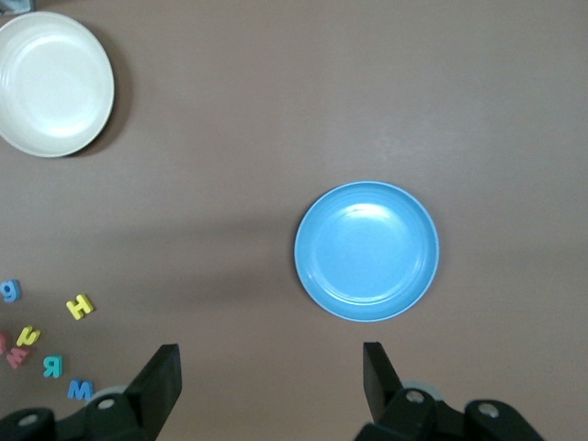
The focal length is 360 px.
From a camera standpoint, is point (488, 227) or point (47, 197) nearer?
point (488, 227)

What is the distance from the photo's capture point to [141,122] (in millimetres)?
521

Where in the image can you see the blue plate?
(365, 251)

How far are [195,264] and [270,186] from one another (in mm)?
163

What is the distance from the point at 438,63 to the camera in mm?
484

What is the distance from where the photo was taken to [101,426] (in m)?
0.096

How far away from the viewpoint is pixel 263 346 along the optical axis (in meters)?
0.540

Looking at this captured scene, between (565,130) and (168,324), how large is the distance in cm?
63.5

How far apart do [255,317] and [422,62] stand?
0.436 m

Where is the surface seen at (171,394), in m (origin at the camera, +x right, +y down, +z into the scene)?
(-0.050, 0.069, 0.140)

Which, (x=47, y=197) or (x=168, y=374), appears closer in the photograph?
(x=168, y=374)

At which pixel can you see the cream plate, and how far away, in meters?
(50, 83), 0.521 meters

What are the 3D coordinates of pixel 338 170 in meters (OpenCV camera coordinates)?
(0.061, -0.074, 0.507)

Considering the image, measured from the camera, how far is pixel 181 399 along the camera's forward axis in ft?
1.838

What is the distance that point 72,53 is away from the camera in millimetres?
514

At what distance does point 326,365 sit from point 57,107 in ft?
1.831

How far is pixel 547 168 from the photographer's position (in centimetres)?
48.6

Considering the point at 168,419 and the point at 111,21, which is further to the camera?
the point at 168,419

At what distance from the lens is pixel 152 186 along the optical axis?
1.736ft
